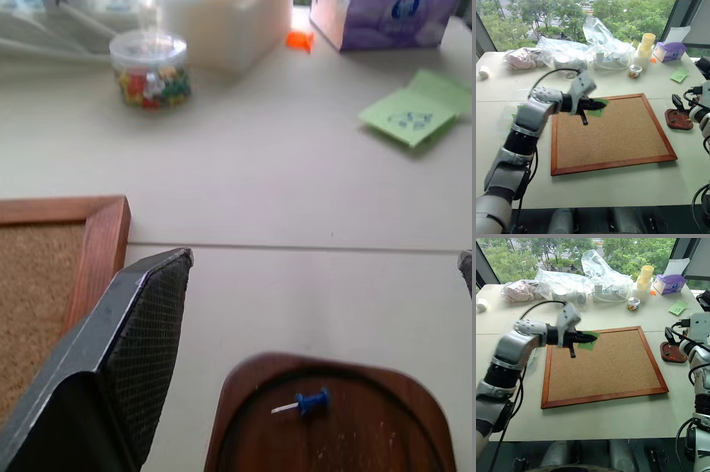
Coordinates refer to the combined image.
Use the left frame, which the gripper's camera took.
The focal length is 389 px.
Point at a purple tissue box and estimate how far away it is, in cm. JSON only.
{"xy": [382, 20], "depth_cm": 40.0}
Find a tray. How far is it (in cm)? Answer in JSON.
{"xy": [333, 418], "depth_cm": 15.0}
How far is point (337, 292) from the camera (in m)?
0.20
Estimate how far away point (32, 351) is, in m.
0.16
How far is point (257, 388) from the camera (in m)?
0.16
